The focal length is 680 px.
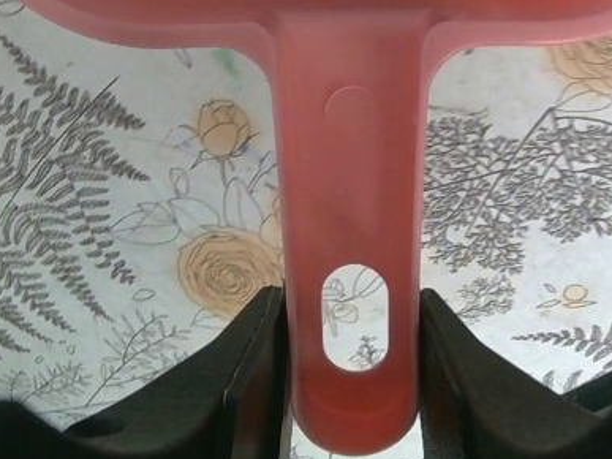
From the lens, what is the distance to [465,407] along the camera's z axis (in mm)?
79

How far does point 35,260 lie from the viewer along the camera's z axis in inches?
9.92

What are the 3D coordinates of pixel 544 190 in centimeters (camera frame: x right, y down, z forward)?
(7.3, -1.2, 20.1)

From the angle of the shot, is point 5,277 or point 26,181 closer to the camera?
point 26,181

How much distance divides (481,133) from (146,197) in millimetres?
110

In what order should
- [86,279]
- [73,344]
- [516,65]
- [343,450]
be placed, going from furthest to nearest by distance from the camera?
[73,344]
[86,279]
[516,65]
[343,450]

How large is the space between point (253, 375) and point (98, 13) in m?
0.065

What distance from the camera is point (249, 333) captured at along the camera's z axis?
112 millimetres

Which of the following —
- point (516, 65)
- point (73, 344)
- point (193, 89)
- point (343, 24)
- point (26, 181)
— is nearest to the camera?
point (343, 24)

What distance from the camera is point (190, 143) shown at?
21.4 centimetres

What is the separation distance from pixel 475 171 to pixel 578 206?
0.034 m

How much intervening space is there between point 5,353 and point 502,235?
20.1 cm

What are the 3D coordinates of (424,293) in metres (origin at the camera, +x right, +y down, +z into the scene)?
(0.024, 0.013, 0.136)

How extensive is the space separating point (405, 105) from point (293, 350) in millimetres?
51

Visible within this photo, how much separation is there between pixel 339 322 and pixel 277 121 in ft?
0.441

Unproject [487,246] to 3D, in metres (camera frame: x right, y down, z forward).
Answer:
(0.059, 0.005, 0.215)

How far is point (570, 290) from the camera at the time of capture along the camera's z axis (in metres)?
0.219

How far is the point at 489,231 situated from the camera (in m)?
0.212

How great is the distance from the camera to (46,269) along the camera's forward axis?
0.254 metres

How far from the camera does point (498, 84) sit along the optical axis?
0.608ft

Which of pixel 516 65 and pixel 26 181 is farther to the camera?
pixel 26 181

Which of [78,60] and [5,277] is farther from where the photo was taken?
[5,277]

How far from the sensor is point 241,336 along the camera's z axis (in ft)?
0.364
